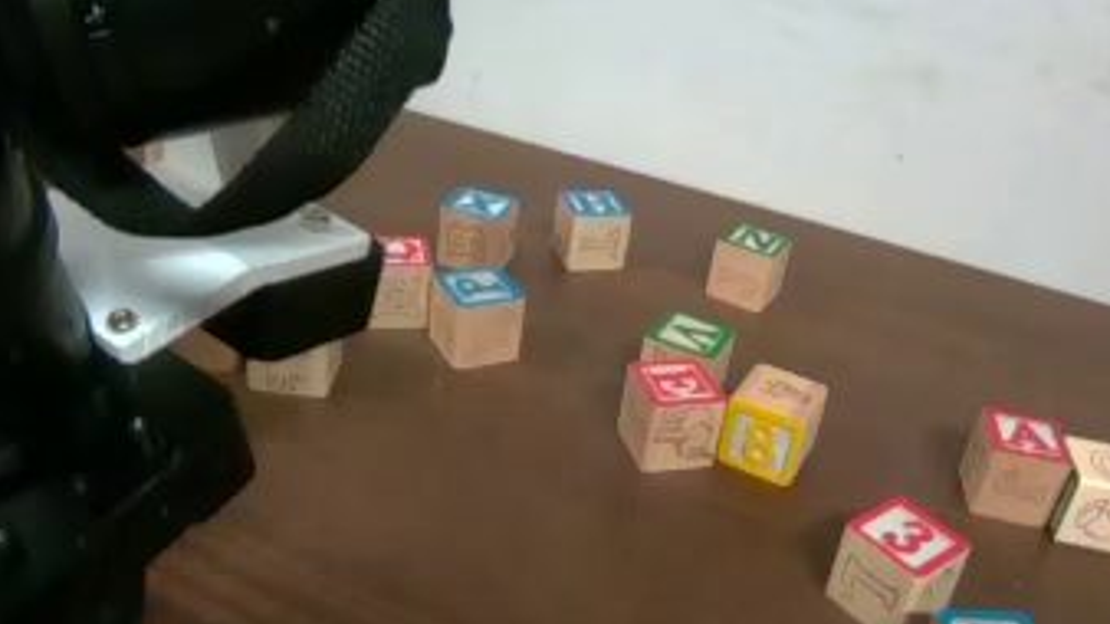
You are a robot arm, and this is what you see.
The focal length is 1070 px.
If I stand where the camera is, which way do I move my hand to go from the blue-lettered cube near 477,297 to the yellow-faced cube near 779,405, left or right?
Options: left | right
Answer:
right
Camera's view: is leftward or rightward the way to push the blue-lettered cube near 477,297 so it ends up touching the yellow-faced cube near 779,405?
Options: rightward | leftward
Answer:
rightward
